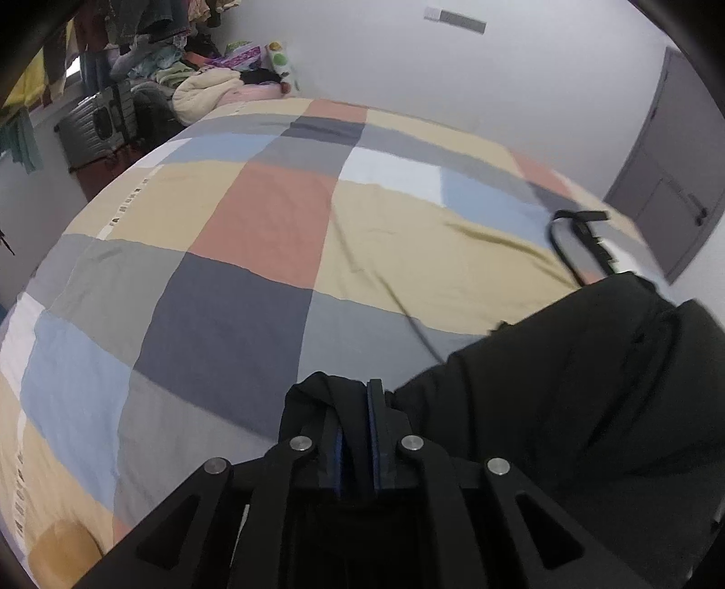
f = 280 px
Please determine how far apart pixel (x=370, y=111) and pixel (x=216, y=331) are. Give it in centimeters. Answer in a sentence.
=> I get 79.0 cm.
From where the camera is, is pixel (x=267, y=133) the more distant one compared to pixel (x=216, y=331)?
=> Yes.
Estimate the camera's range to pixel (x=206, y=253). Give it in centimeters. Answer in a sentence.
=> I'd say 31.6 cm.
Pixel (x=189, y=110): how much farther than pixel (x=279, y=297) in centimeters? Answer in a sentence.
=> Pixel (x=189, y=110) is farther by 72.1 cm.
